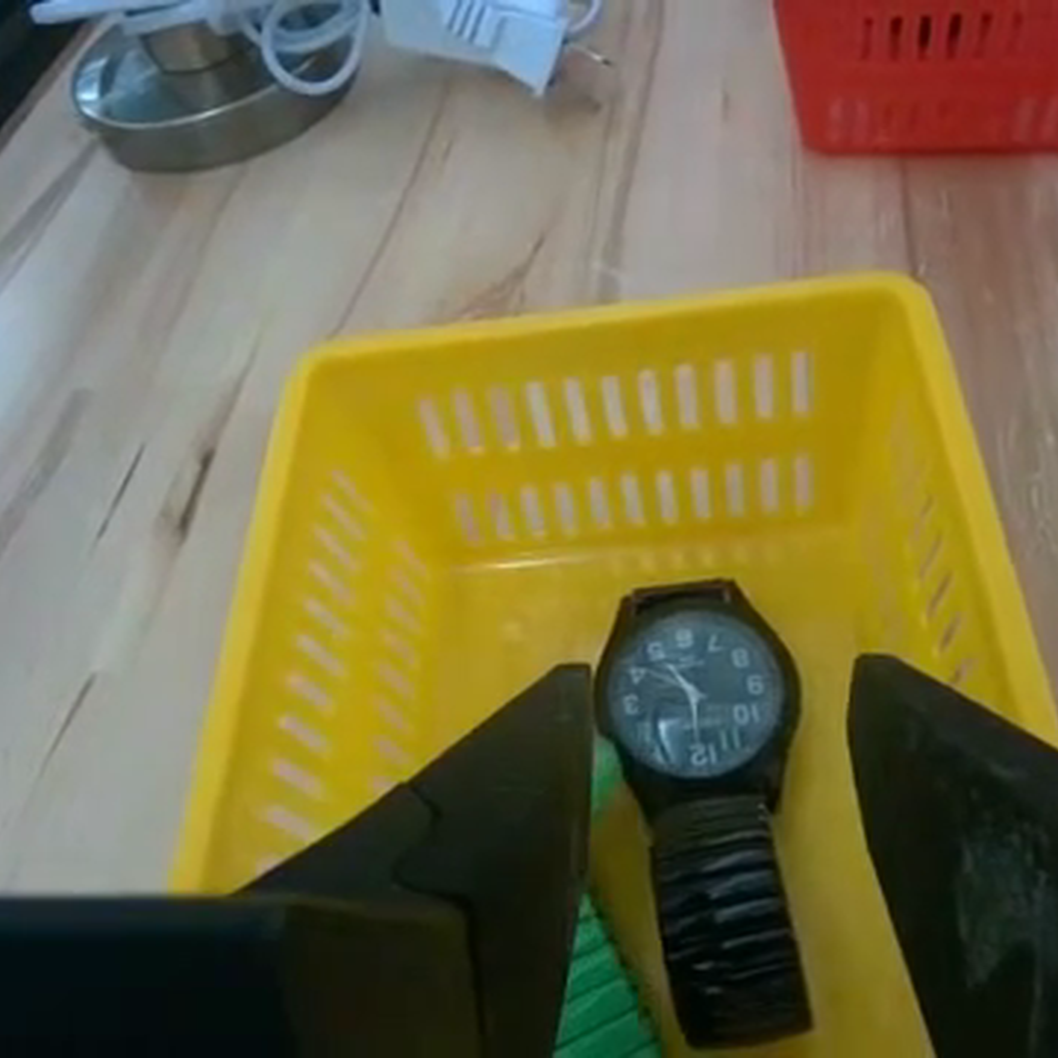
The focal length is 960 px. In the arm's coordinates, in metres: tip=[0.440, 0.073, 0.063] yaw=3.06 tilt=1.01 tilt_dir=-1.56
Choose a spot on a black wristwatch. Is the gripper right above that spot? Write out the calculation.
Black wristwatch: at (697, 771)
Spot straight below the gripper: (759, 846)
Error right in the picture ≈ -0.010 m
Error up in the picture ≈ 0.014 m
Picture right, in the arm's axes = (cos(yaw), sin(yaw)) = (cos(3.06), sin(3.06)) = (-0.997, 0.082)
Picture up, in the arm's axes = (-sin(yaw), cos(yaw)) = (-0.082, -0.997)
Move = error right × picture right + error up × picture up = -0.010 × (-0.997, 0.082) + 0.014 × (-0.082, -0.997) = (0.009, -0.015) m
Goal = tip + move = (0.440, 0.073) + (0.009, -0.015) = (0.449, 0.058) m
Distance to move = √(0.009² + (-0.015)²) = 0.017 m
Lined up (within 0.02 m)? 0.017 < 0.02, so yes
